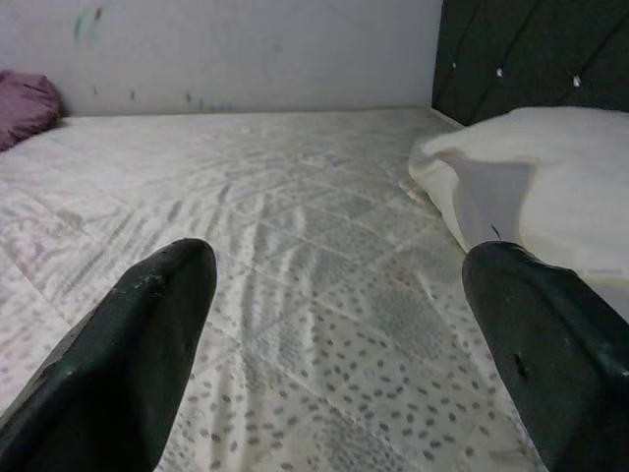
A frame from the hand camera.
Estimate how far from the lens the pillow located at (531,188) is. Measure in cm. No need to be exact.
Around 40cm.
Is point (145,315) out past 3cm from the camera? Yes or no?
Yes.
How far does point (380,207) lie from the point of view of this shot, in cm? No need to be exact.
Around 67cm.
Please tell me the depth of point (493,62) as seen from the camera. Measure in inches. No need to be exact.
Around 38in.
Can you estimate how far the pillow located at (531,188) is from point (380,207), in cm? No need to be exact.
Around 29cm.
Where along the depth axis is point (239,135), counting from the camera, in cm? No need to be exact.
Around 109cm.
